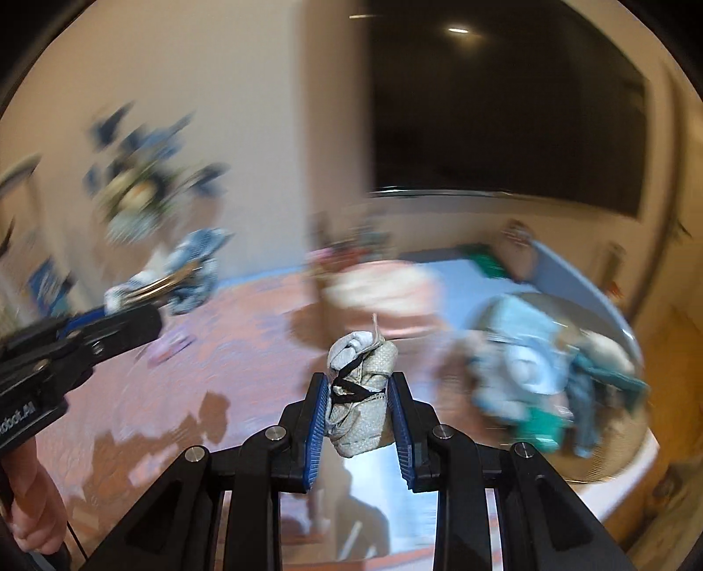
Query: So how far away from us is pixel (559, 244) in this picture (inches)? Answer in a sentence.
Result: Seen from the camera, pixel (559, 244) lies at a depth of 25.0 inches.
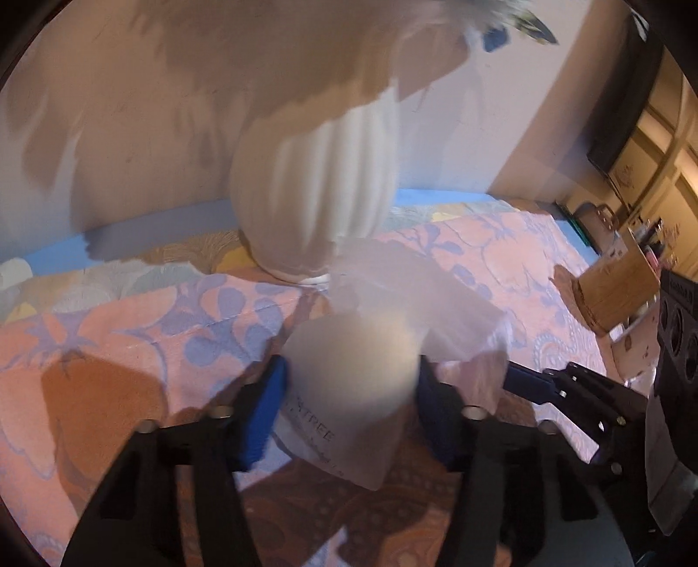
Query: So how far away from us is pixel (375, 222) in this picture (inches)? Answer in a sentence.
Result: Seen from the camera, pixel (375, 222) lies at a depth of 5.1 inches.
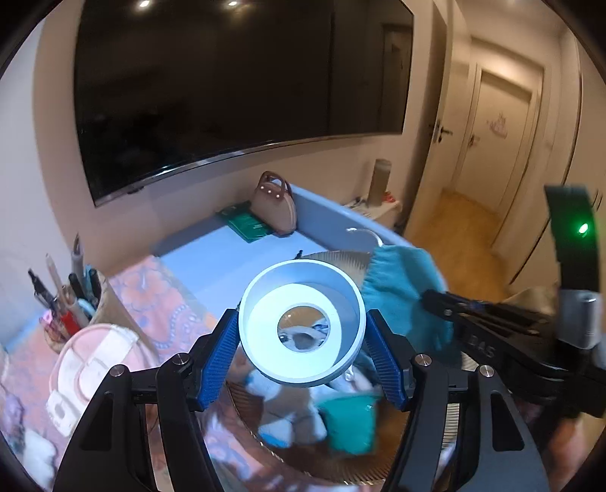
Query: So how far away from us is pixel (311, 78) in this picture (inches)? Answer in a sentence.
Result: Seen from the camera, pixel (311, 78) lies at a depth of 13.9 inches.
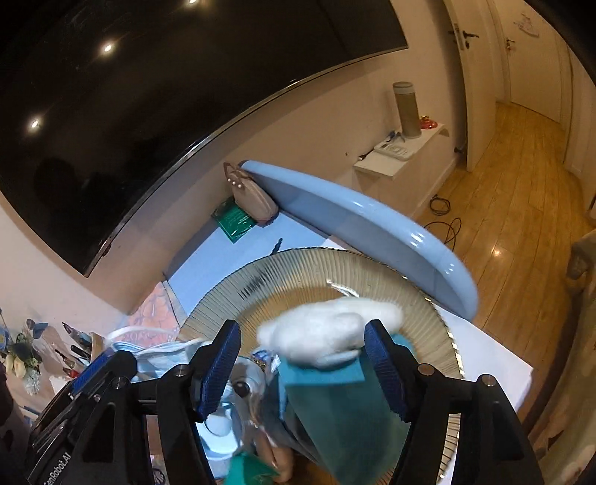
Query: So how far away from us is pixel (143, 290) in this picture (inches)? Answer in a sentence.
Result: Seen from the camera, pixel (143, 290) lies at a depth of 17.3 inches.
